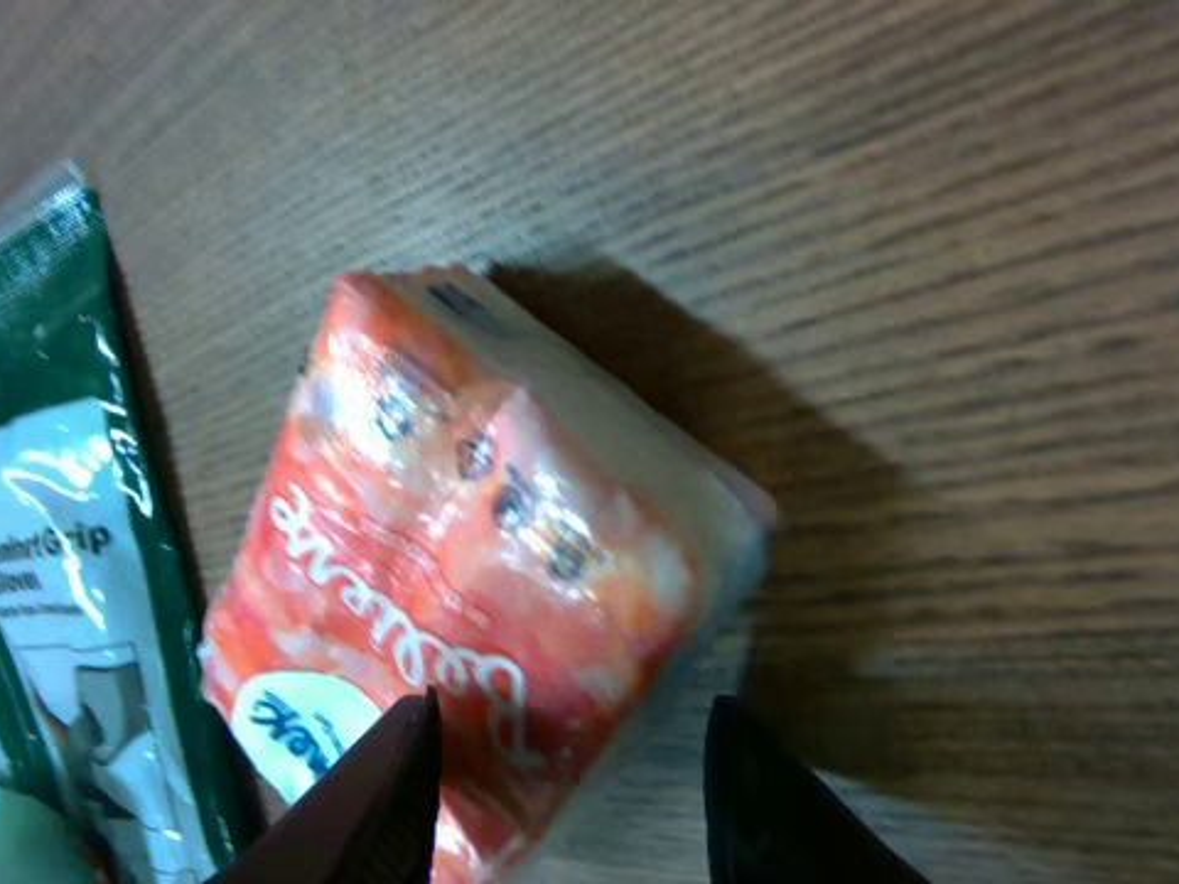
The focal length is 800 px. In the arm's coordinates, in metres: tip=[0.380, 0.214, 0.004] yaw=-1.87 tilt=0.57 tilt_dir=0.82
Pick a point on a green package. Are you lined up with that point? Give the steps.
Green package: pixel (42, 602)
Spot straight below the gripper: (570, 731)
Offset right in the image ~ -0.130 m
Offset up in the image ~ -0.014 m (as if seen from straight overhead; perspective puts the point's pixel above the landing spot)
Image right, in the arm's axes = (cos(yaw), sin(yaw)) = (cos(-1.87), sin(-1.87)) = (-0.295, -0.956)
Image up, in the arm's axes = (-sin(yaw), cos(yaw)) = (0.956, -0.295)
Move = offset right * image right + offset up * image up = -0.130 * (-0.295, -0.956) + (-0.014) * (0.956, -0.295) = (0.025, 0.128) m
Target = tip + move = (0.380, 0.214) + (0.025, 0.128) = (0.405, 0.342) m
Distance to move = sqrt(0.025**2 + 0.128**2) = 0.130 m
Lined up (within 0.02 m)? 0.130 >= 0.02, so no
